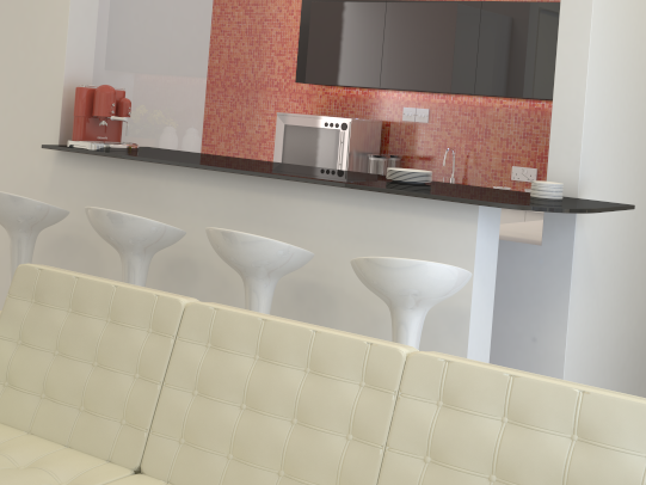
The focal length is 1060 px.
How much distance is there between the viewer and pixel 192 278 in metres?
5.16

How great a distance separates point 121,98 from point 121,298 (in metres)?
2.54

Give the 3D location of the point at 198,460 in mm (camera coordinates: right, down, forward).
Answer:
(-336, 592, 3056)

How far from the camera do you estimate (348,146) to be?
7.83 m

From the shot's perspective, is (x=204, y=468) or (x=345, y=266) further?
(x=345, y=266)

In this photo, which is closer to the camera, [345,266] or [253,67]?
[345,266]

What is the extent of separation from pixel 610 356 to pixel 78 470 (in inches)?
112

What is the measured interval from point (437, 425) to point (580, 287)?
2.27m

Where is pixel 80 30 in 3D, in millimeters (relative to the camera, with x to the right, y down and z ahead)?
(-1296, -1136, 5702)

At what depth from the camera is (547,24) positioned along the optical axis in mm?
6905

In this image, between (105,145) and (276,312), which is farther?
(105,145)

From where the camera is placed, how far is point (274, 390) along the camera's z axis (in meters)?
2.96

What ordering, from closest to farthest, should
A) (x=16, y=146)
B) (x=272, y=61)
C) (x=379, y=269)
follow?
1. (x=379, y=269)
2. (x=16, y=146)
3. (x=272, y=61)

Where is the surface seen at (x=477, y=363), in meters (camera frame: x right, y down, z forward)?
(0.38, 0.30, 2.65)

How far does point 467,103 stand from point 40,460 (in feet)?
16.8

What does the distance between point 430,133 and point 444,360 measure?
539 centimetres

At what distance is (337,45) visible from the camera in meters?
7.99

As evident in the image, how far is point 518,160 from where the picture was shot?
7.49 meters

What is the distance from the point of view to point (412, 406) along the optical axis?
2.71m

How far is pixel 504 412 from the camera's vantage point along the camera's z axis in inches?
101

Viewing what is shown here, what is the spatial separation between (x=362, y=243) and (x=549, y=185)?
837 millimetres

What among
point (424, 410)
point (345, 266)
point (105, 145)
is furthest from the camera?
point (105, 145)

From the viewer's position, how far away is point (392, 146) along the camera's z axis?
815cm
